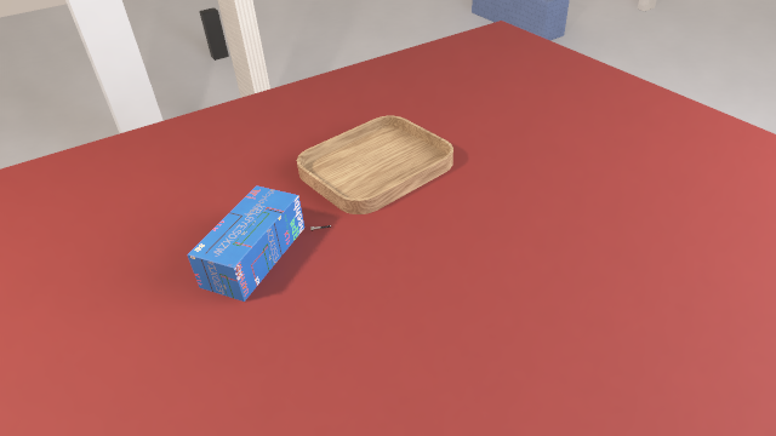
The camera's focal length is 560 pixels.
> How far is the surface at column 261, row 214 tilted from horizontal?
0 deg
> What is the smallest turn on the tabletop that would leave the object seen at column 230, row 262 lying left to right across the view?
67 deg
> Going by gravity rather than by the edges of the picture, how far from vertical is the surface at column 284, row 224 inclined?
0 deg
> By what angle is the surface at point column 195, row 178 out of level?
0 deg
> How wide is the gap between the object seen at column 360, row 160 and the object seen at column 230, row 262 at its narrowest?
50mm
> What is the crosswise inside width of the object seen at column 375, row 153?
134mm
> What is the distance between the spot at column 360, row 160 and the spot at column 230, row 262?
259mm
